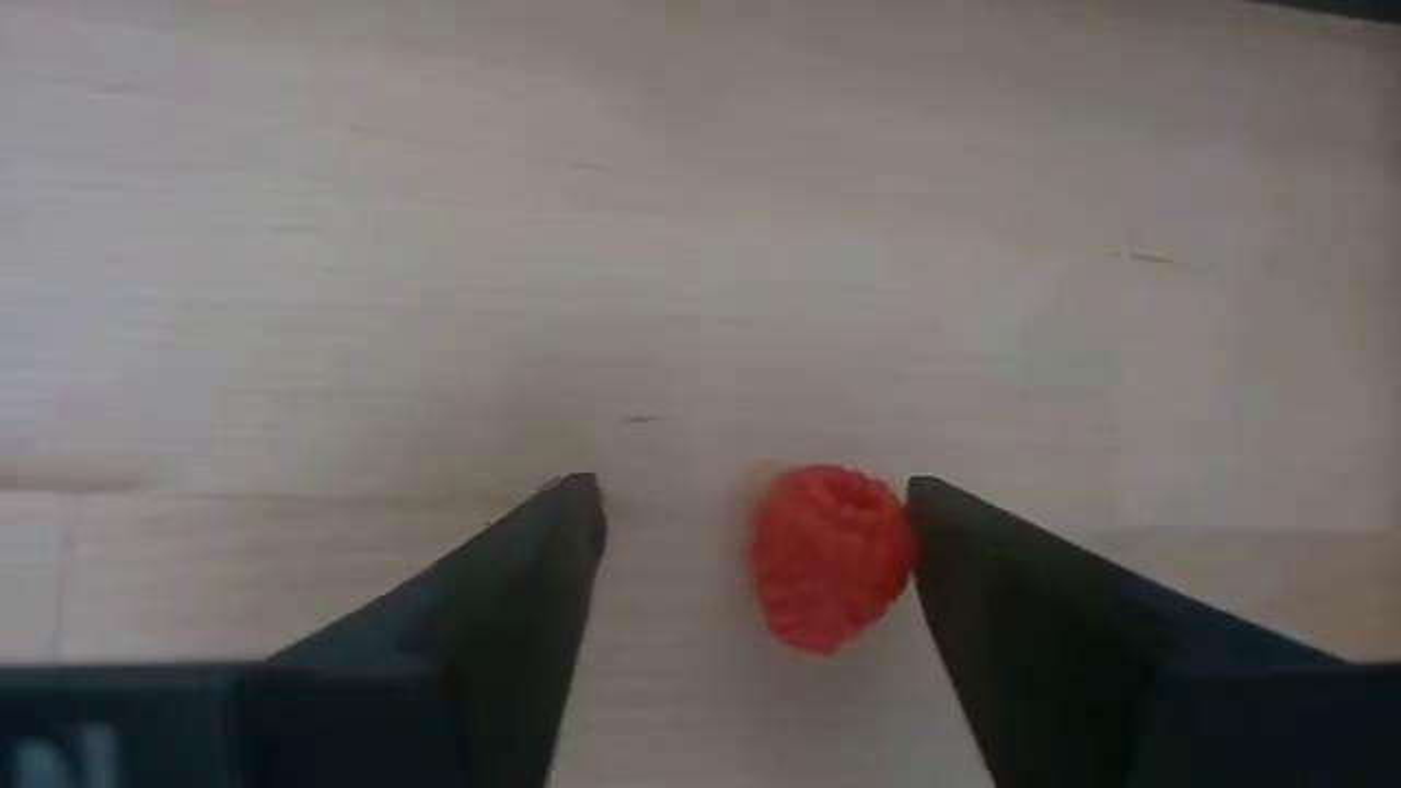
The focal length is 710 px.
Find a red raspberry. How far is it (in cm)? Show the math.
Position in the image: (835, 539)
Edges: (831, 467), (831, 651)
Apparent size = 651 - 467 = 184 px
Actual size: about 2.8 cm
Depth = focal length * actual size / apparent size = 710 * 2.8 / 184 = 10.8 cm
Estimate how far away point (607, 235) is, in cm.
11.8
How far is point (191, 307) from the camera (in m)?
0.106
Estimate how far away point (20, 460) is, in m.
0.102
